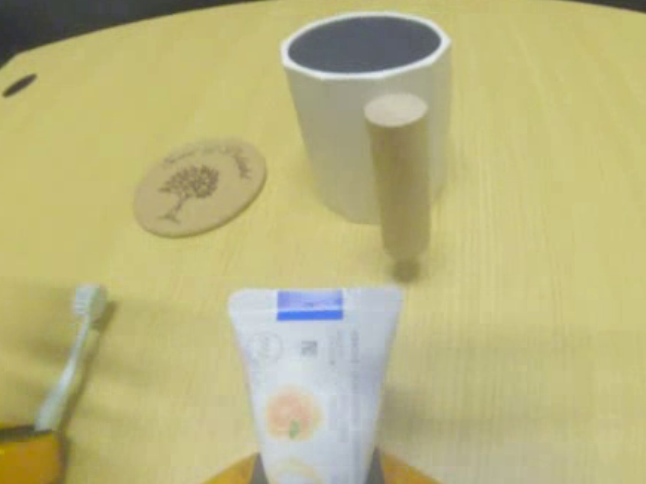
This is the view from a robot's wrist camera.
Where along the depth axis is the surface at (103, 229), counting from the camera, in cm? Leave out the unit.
29.5
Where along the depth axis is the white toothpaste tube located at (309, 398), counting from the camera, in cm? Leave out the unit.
10.6
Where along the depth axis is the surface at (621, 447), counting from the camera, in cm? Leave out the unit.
15.8
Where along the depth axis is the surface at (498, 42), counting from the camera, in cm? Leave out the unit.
40.4
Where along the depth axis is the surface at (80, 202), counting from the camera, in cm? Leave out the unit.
31.9
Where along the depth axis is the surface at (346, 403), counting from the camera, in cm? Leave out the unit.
10.6
